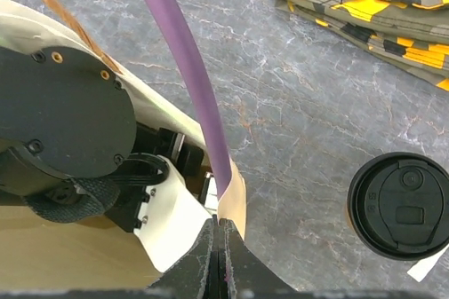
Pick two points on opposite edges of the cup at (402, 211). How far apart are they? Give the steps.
True size ≈ 8.7 cm
Edge pixels: (396, 258), (411, 153)
Size in the image = √((411 − 396)² + (258 − 153)²) = 106 px
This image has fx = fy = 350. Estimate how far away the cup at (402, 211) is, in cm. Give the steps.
Distance = focal length × true size ÷ size in the image = 350 × 8.7 ÷ 106 = 28.7 cm
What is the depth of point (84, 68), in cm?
14.8
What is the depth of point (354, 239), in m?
0.375
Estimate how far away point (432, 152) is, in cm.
37.7
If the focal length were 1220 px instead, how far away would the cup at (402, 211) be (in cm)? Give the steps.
Distance = focal length × true size ÷ size in the image = 1220 × 8.7 ÷ 106 = 100.1 cm
